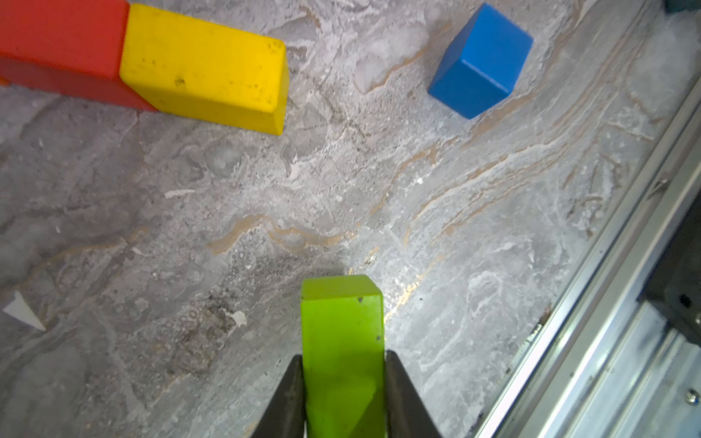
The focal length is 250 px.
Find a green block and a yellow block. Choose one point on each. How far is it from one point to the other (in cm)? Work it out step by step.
Green block: pixel (341, 302), depth ≈ 8.8 cm
Yellow block: pixel (205, 70), depth ≈ 9.7 cm
Difference across the image ≈ 9.9 cm
Depth difference = 9.7 − 8.8 = 0.9 cm
Straight-line distance = √(difference across the image² + depth difference²) = √(9.9² + 0.9²) = 9.9 cm
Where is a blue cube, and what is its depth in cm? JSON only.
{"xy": [483, 61], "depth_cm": 11.1}
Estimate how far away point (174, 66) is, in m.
0.095
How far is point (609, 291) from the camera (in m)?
0.160
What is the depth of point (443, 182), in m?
0.140
